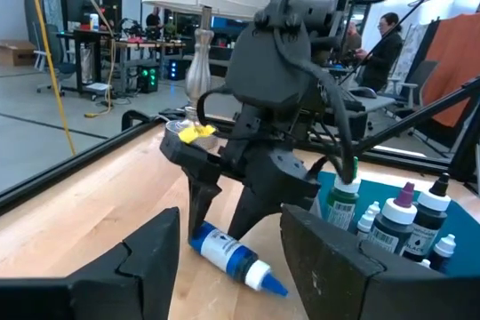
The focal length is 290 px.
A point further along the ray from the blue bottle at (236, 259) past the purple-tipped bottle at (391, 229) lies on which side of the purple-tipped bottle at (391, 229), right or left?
right
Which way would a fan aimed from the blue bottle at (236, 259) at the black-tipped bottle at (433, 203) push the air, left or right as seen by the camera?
right
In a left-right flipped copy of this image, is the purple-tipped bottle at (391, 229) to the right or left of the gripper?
left
